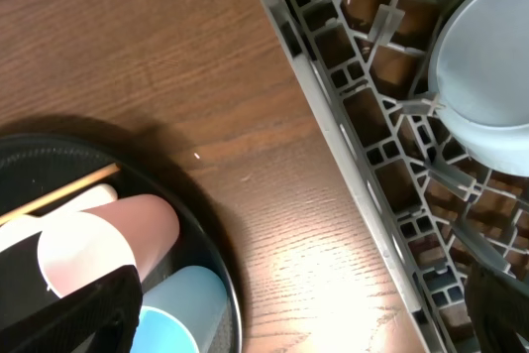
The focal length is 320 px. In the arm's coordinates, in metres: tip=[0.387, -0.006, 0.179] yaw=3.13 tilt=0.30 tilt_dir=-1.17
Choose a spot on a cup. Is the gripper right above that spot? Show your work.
Cup: pixel (112, 235)
Spot straight below the gripper: (329, 179)
Gap right in the image ~ -0.151 m
Gap up in the image ~ -0.032 m
Image right, in the arm's axes = (cos(yaw), sin(yaw)) = (cos(3.13), sin(3.13)) = (-1.000, 0.012)
Image up, in the arm's axes = (-sin(yaw), cos(yaw)) = (-0.012, -1.000)
Move = gap right * image right + gap up * image up = -0.151 * (-1.000, 0.012) + (-0.032) * (-0.012, -1.000) = (0.151, 0.030) m
Goal = tip + move = (0.387, -0.006) + (0.151, 0.030) = (0.538, 0.024) m
Distance to move = sqrt(0.151**2 + 0.030**2) = 0.154 m
Lined up (within 0.02 m)? 0.154 >= 0.02, so no
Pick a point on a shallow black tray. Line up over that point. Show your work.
Shallow black tray: pixel (38, 163)
Spot straight below the gripper: (329, 179)
Gap right in the image ~ -0.282 m
Gap up in the image ~ 0.009 m
Image right, in the arm's axes = (cos(yaw), sin(yaw)) = (cos(3.13), sin(3.13)) = (-1.000, 0.012)
Image up, in the arm's axes = (-sin(yaw), cos(yaw)) = (-0.012, -1.000)
Move = gap right * image right + gap up * image up = -0.282 * (-1.000, 0.012) + 0.009 * (-0.012, -1.000) = (0.282, -0.012) m
Goal = tip + move = (0.387, -0.006) + (0.282, -0.012) = (0.669, -0.018) m
Distance to move = sqrt(0.282**2 + (-0.012)**2) = 0.282 m
Lined up to begin with (within 0.02 m)? 0.282 >= 0.02, so no
